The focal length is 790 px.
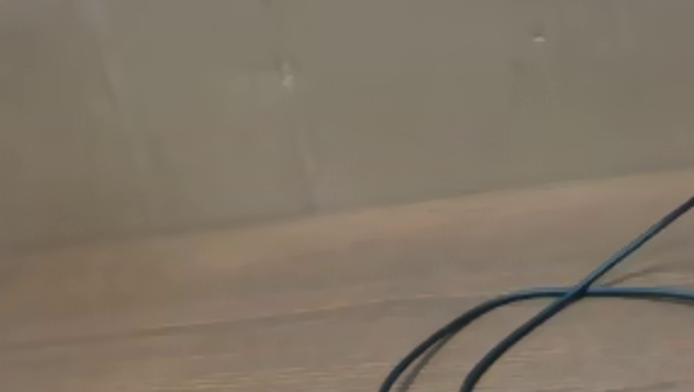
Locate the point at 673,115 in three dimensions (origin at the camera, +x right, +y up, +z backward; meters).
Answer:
(0.240, 0.059, -0.586)

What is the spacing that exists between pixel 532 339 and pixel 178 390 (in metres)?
0.206

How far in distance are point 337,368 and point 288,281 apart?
0.404ft

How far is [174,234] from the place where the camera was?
0.685 metres

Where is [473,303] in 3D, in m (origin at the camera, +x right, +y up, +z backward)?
(0.077, -0.066, -0.480)

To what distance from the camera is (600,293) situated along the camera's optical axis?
1.516 ft

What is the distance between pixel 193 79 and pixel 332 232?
6.54 inches

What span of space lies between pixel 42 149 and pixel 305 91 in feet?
0.793

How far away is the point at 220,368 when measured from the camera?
47.2 cm

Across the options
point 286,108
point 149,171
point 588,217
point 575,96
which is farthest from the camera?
point 149,171

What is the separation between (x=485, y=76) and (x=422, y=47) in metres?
0.052

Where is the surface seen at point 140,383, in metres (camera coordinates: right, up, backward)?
(-0.126, -0.115, -0.476)

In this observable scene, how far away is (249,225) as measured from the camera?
2.193 feet

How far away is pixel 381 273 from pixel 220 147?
0.196 metres

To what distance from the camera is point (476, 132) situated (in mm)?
615

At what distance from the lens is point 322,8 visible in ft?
1.962

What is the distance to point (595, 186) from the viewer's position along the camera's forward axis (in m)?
0.599

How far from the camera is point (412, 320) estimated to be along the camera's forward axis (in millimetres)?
477

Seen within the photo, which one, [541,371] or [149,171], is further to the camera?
[149,171]

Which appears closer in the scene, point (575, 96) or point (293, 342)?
point (293, 342)

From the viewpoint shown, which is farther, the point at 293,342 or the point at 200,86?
the point at 200,86

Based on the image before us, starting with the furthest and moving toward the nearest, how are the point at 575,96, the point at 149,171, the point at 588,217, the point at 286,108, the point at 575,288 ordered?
the point at 149,171 → the point at 286,108 → the point at 575,96 → the point at 588,217 → the point at 575,288

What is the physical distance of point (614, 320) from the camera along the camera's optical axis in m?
0.435
